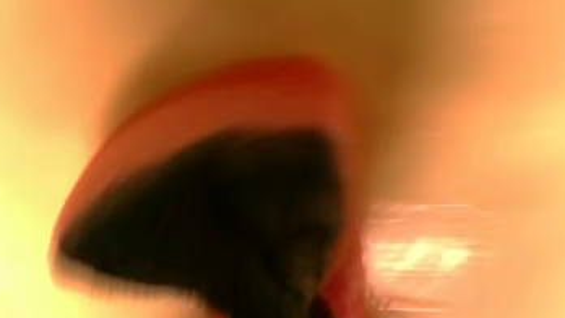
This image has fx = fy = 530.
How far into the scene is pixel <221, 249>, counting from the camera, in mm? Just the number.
91
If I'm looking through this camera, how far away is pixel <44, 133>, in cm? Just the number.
10
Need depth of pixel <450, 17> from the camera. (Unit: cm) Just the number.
9
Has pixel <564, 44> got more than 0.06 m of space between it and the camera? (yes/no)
Yes.
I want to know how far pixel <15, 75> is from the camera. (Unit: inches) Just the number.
4
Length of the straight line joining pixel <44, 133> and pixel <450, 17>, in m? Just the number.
0.08
